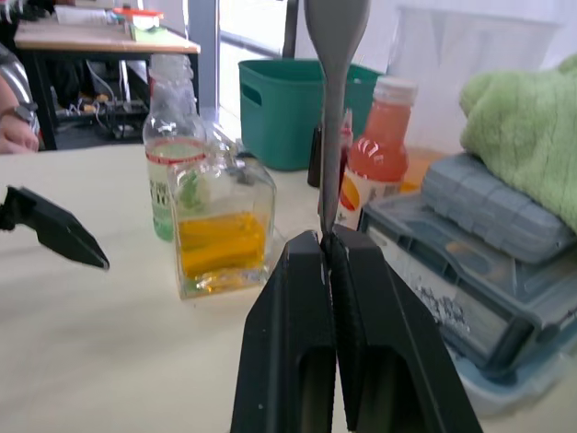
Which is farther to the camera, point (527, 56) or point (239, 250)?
point (527, 56)

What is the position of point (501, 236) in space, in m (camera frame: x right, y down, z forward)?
(0.165, 0.015, 0.276)

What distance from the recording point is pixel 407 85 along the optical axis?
0.34 meters

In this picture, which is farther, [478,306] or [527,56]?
[527,56]

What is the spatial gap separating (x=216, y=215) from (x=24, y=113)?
1.07 m

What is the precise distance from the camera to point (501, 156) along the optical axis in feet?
0.94

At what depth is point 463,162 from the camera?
1.064ft

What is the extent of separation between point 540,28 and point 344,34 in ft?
1.35

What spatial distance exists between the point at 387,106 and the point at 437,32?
0.12 metres

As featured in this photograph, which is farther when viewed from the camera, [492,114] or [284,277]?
[492,114]

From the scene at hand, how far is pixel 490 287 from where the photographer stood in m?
0.25

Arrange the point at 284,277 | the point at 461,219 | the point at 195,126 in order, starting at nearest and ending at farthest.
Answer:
the point at 284,277 → the point at 461,219 → the point at 195,126

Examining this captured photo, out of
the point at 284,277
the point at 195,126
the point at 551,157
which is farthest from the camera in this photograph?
the point at 195,126

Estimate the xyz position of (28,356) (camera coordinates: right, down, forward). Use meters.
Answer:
(-0.198, 0.107, 0.271)

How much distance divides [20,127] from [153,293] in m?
0.97

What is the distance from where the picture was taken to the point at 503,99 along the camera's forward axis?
27.4cm

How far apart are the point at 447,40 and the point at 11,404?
0.50 m

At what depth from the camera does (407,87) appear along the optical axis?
33.4 centimetres

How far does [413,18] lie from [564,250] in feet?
0.93

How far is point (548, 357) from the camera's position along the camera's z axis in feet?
0.95

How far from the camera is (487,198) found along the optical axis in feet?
0.92

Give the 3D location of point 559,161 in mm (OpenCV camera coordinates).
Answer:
(192, -39, 252)

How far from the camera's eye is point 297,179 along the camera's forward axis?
59.4cm
